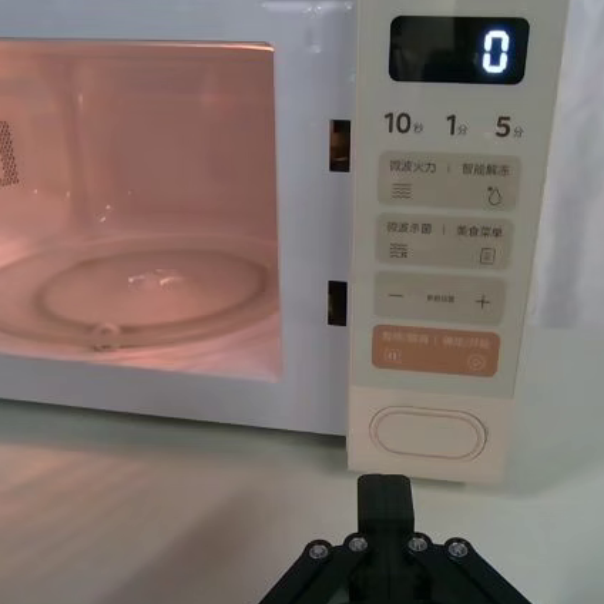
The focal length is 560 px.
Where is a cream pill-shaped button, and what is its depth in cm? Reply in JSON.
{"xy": [430, 430], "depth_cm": 28.1}
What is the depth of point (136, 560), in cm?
25.5
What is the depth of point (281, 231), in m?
0.257
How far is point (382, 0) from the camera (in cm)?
21.5
